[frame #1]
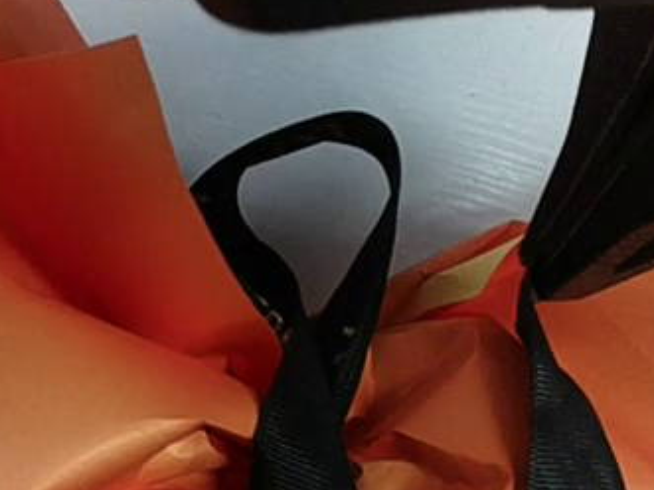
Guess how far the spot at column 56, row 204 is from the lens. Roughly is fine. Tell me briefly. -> Estimated at 4 inches.
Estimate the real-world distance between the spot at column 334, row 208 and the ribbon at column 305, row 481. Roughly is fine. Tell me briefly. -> Roughly 4 inches in a straight line.
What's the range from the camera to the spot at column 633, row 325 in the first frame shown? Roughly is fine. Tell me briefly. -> 6 inches.
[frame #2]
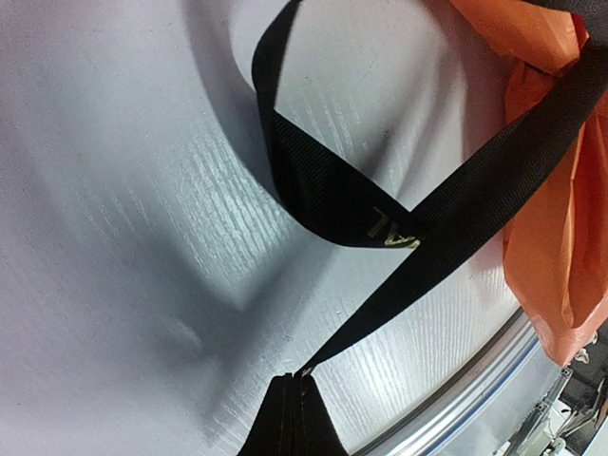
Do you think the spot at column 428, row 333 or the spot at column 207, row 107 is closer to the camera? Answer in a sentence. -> The spot at column 207, row 107 is closest.
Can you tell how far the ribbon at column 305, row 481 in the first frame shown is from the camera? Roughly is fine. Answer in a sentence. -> It's 4 inches away.
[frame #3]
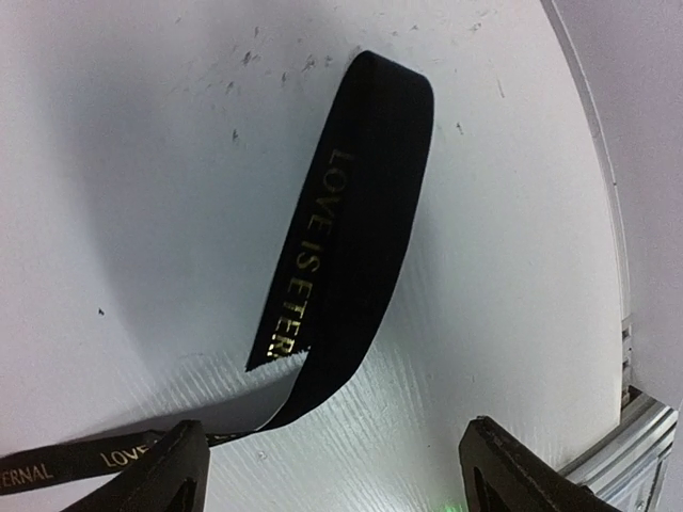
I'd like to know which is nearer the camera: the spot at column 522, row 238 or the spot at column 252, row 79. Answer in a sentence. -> The spot at column 252, row 79 is closest.
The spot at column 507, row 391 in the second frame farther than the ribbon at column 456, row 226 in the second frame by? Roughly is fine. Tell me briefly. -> Around 7 inches deeper.
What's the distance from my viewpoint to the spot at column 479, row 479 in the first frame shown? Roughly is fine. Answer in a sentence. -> Its depth is about 4 inches.
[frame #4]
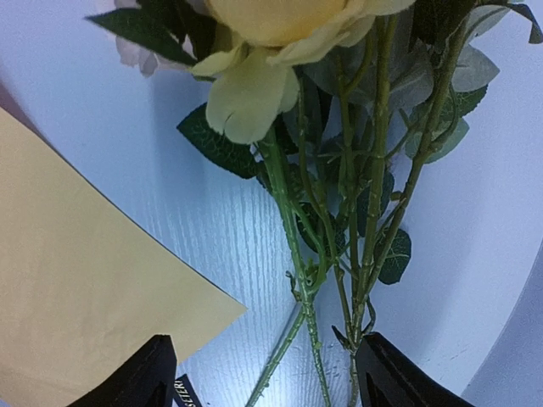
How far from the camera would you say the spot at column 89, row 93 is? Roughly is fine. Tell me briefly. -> 5 inches, roughly.
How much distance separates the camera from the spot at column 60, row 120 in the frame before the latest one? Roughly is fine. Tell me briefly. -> Depth: 5 inches.
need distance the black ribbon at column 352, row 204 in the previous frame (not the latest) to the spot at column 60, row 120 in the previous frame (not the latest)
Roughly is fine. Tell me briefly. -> About 5 inches.
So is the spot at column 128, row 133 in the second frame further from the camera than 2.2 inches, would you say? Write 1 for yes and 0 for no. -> 1
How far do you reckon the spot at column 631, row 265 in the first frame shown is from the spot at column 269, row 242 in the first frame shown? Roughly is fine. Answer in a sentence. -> It comes to 4 inches.
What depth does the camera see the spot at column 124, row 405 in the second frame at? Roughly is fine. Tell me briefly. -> Close to 4 inches.
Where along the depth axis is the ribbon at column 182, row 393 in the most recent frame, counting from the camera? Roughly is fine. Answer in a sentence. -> It's roughly 9 inches from the lens.
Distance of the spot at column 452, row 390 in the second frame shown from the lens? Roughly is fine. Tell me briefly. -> Around 8 inches.
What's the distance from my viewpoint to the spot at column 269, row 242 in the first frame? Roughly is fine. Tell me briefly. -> Roughly 7 inches.
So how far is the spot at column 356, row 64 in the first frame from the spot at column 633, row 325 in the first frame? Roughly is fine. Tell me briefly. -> Around 4 inches.
